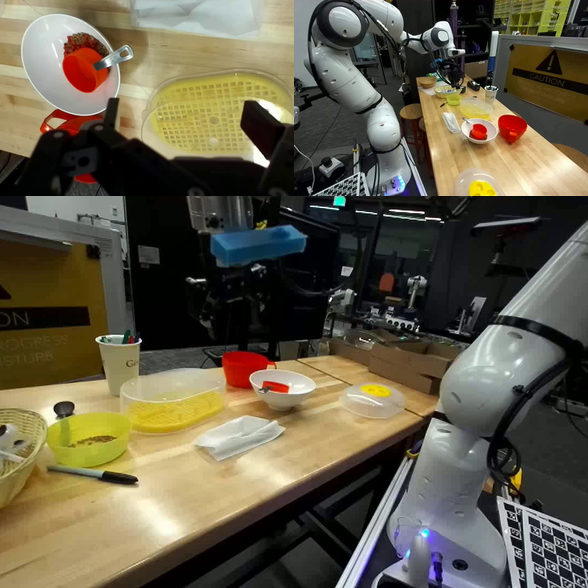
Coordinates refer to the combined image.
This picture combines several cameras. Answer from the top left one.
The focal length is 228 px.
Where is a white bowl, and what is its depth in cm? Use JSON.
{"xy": [44, 56], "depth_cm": 40.6}
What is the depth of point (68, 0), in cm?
39.3
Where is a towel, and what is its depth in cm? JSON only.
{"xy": [197, 10], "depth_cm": 31.8}
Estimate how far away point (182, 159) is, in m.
0.100
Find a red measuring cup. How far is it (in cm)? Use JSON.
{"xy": [82, 71], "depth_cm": 41.6}
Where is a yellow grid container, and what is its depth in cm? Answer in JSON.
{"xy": [215, 118], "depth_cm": 38.9}
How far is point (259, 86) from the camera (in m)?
0.348
